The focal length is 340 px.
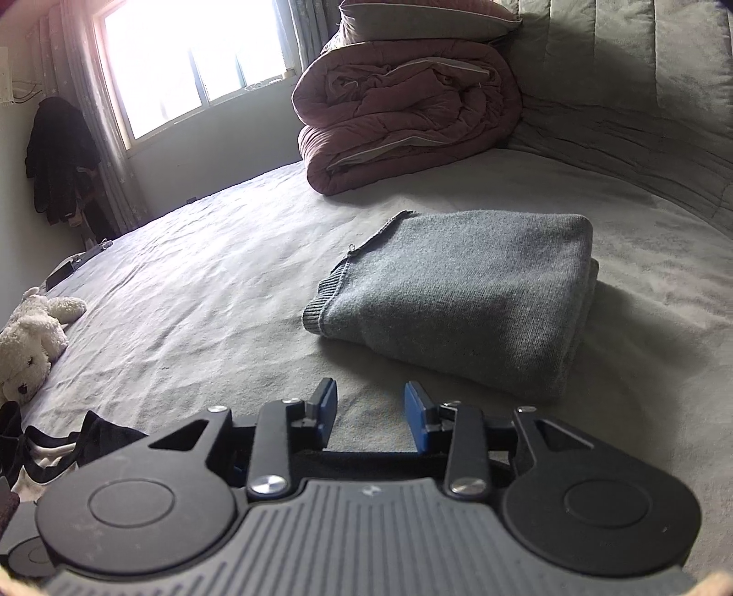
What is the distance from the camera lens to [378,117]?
0.617 m

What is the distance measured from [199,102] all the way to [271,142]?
0.694m

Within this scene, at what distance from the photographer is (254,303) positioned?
0.356m

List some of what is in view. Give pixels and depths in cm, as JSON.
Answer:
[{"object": "folded grey sweater", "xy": [458, 298], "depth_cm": 19.1}]

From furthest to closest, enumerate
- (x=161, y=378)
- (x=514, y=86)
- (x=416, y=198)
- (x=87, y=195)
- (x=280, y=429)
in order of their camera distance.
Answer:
1. (x=87, y=195)
2. (x=514, y=86)
3. (x=416, y=198)
4. (x=161, y=378)
5. (x=280, y=429)

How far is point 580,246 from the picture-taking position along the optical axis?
195mm

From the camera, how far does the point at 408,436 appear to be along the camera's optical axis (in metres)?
0.186

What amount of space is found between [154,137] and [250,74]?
2.719ft

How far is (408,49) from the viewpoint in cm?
57.0

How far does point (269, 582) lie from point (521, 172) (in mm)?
593

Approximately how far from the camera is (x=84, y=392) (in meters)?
0.299

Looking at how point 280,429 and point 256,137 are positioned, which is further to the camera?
point 256,137

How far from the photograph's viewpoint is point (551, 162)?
49.2 cm

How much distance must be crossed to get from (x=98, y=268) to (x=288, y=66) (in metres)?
1.819

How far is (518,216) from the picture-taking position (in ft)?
0.764

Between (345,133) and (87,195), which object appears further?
(87,195)

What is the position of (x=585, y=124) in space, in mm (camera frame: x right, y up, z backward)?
(380, 316, -448)

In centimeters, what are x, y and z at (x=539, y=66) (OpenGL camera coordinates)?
(34.4, 48.1, -49.9)
